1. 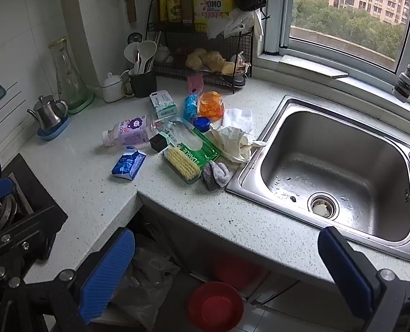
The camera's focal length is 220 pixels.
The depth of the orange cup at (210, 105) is 21 inches.
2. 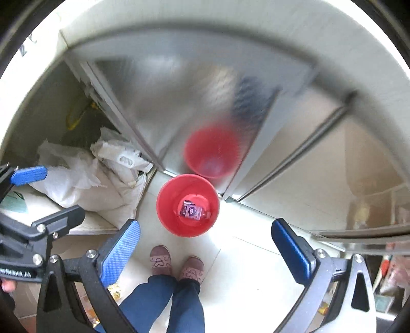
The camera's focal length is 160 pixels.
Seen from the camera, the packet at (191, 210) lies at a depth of 26 inches.
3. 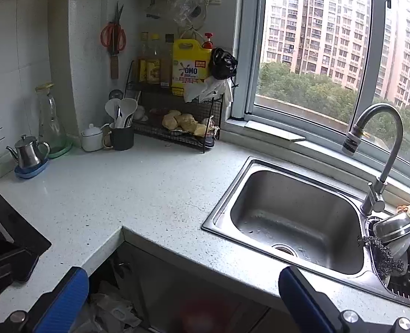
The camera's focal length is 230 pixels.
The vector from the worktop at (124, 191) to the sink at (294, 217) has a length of 24 inches.
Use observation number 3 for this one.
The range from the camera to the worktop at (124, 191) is 23 inches.
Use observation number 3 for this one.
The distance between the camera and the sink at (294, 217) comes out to 31 inches.
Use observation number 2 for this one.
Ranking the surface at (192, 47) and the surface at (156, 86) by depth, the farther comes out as the surface at (156, 86).
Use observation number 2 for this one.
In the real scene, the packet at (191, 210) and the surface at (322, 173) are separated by 22 inches, point to point.
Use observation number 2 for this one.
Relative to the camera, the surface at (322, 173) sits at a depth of 7 inches.
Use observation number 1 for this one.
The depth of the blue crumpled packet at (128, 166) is 18 inches.
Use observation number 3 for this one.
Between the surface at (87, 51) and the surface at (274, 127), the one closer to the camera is the surface at (87, 51).
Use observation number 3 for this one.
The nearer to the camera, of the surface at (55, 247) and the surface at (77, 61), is the surface at (55, 247).
